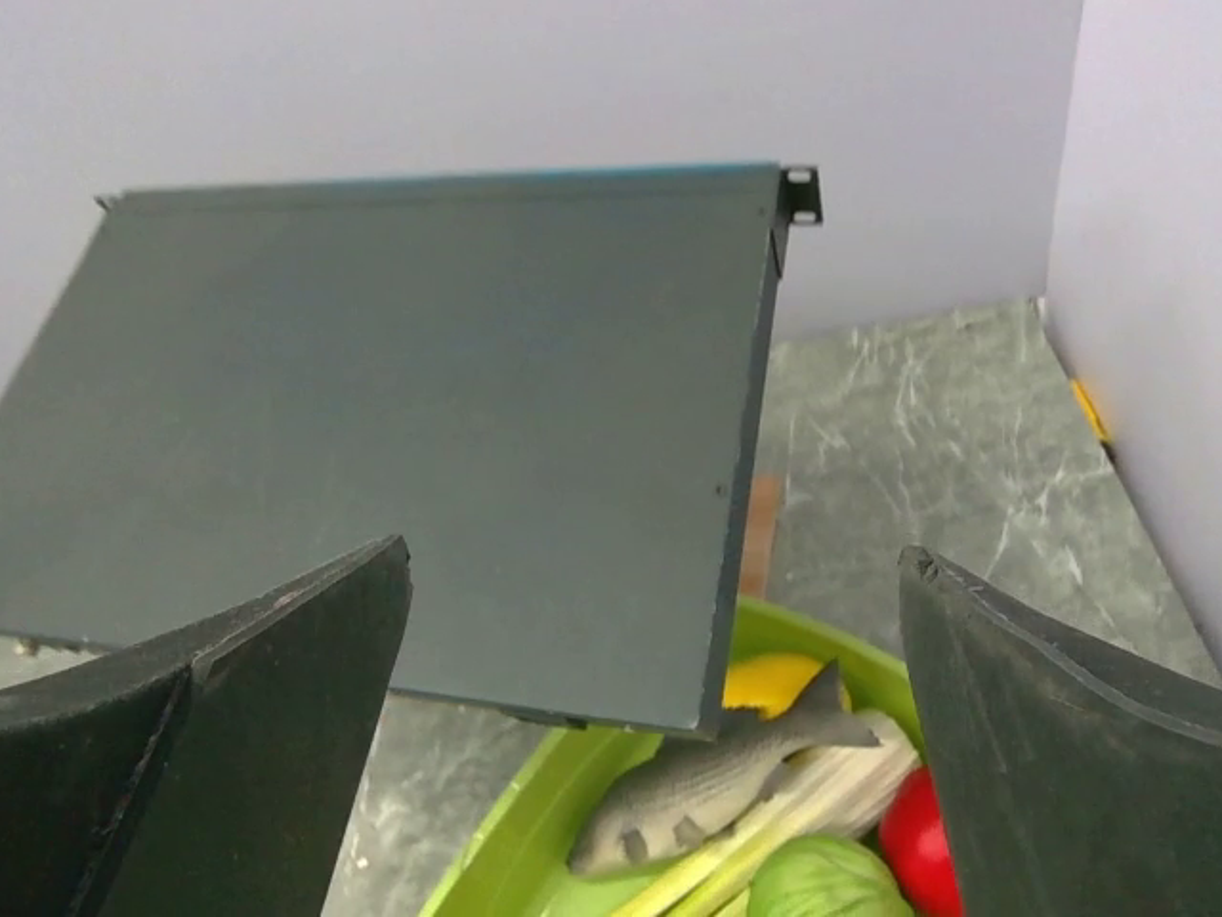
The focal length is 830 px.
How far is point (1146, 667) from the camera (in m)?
0.088
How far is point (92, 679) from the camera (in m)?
0.084
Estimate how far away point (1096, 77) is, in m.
0.589
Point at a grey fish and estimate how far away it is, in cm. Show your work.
Location: (684, 793)
Opposite edges: (570, 855), (841, 702)
Apparent size = sqrt((841 - 570)^2 + (855 - 702)^2) = 311 px
Actual size ≈ 19.4 cm
Distance = focal length * actual size / apparent size = 830 * 19.4 / 311 = 51.8 cm
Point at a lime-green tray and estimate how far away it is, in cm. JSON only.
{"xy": [510, 879], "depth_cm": 48.9}
